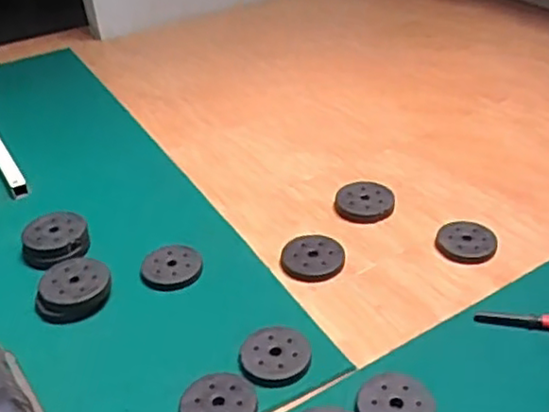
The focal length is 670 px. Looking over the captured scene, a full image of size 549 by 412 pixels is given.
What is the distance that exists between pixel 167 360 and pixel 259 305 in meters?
0.273

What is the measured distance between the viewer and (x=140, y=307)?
1811mm

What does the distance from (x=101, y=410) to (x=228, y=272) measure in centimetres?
48.9

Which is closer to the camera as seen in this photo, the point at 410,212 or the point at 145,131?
the point at 410,212

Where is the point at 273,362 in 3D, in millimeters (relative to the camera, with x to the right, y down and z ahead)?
(-2, 367, 1583)

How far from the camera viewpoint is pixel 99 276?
1.835 m

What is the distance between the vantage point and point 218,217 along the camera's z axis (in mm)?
2119

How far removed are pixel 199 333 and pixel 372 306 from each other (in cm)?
45.5

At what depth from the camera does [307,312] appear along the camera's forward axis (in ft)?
5.751

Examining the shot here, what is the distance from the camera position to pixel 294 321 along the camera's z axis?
1717 millimetres

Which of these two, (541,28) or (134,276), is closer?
(134,276)

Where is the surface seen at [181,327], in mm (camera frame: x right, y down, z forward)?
(-243, 318, 1768)

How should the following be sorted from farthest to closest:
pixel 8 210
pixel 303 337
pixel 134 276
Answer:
pixel 8 210 > pixel 134 276 > pixel 303 337

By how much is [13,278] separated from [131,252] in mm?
514

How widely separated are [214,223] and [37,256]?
52.8 cm

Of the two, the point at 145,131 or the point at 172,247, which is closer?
the point at 172,247

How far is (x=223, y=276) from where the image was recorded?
1.883 meters

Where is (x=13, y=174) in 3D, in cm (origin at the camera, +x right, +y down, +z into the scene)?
(-89.9, -11.0, 231.3)

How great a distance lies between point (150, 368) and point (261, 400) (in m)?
0.355

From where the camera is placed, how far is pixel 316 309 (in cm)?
175.3

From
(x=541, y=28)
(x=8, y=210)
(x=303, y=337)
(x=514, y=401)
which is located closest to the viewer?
(x=514, y=401)

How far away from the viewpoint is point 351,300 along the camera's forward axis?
1.755m

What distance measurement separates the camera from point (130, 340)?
5.784 ft
